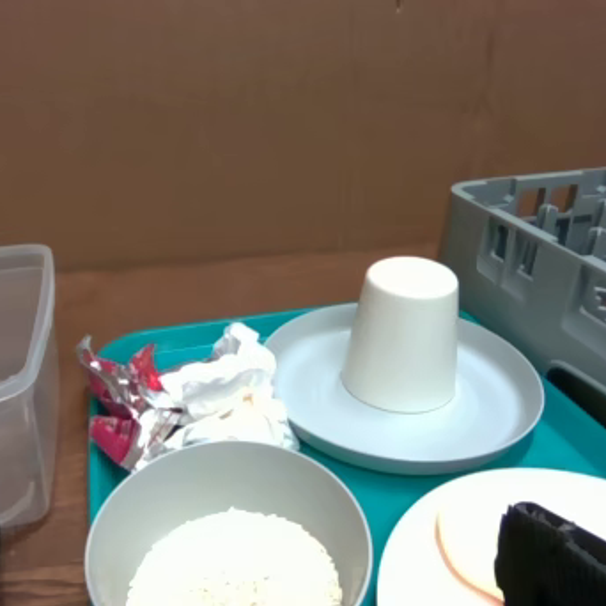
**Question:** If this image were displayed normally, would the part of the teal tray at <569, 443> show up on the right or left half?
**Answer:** right

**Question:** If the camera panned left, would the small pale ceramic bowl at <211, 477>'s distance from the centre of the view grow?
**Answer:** no

